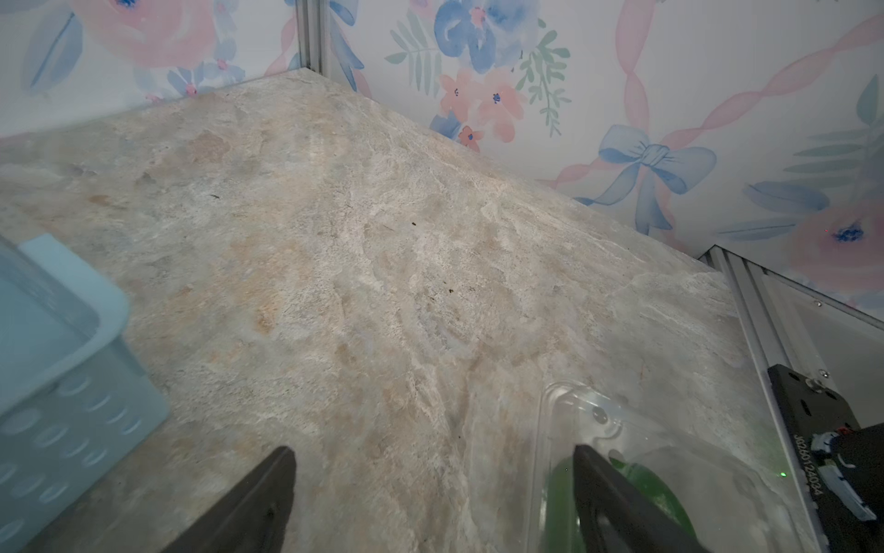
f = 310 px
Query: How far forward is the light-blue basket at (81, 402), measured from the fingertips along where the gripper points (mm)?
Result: About 26 mm, forward only.
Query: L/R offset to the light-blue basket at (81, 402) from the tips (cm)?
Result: For the light-blue basket at (81, 402): 14.0 cm to the left.
